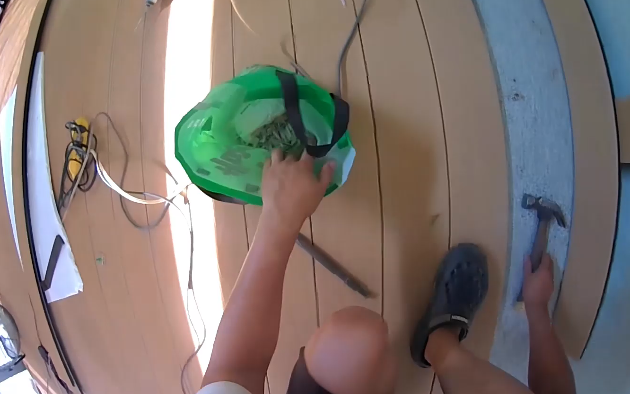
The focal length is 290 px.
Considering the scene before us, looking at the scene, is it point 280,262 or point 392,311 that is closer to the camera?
point 280,262

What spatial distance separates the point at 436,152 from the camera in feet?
1.879

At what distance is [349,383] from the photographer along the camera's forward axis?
0.333m

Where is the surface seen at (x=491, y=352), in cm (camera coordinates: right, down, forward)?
(48.5, 40.7, 59.1)

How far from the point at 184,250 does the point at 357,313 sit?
1.596 feet

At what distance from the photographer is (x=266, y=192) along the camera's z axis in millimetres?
437

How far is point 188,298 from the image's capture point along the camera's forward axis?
0.688 metres

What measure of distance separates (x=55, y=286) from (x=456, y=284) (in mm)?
1381

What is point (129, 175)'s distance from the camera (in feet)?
2.276

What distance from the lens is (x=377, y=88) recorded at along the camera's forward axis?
22.89 inches

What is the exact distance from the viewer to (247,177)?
50.5cm

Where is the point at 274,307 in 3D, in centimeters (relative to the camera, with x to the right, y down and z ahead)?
(-5.4, 15.3, 38.2)

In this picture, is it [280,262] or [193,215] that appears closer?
[280,262]

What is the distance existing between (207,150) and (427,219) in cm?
46.5

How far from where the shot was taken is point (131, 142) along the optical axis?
0.686 m

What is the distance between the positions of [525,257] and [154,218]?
3.117 feet

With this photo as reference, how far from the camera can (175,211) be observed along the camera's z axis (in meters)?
0.677

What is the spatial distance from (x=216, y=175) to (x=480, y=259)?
0.537m

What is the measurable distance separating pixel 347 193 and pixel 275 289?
295 mm

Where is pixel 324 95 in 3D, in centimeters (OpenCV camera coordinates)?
(1.7, -15.5, 43.0)
